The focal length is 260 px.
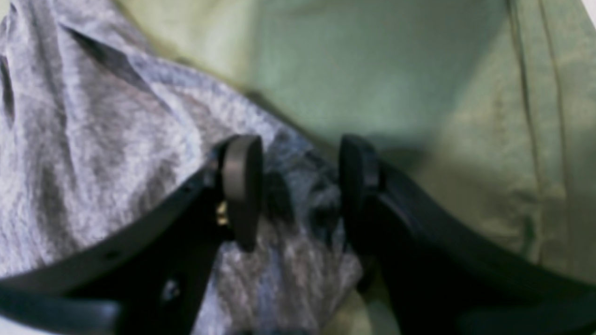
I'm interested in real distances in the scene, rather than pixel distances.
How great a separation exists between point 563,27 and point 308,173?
5.03 inches

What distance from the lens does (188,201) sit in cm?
7.5

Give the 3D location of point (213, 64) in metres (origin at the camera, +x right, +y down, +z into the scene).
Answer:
(-0.048, -0.059, 0.145)

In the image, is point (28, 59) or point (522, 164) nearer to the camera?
point (522, 164)

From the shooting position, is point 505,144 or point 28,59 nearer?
point 505,144

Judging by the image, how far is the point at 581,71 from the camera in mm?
105

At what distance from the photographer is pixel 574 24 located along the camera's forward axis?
10.8cm

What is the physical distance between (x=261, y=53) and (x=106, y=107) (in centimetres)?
9.0

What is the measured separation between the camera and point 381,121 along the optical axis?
12.2 cm

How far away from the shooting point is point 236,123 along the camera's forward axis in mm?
125

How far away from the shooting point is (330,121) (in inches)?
4.84

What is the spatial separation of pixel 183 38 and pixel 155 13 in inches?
1.12

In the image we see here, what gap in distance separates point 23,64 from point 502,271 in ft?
0.81

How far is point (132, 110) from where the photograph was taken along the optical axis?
0.458 feet

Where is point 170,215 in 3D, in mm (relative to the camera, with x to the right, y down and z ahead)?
(-34, 13, 69)

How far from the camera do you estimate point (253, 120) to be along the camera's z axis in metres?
0.12

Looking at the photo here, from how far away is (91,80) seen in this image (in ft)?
0.47

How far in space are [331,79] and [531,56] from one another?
0.285 ft

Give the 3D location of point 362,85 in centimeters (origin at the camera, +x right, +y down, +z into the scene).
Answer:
(3.2, -4.0, 12.6)

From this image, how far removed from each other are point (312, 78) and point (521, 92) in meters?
0.09
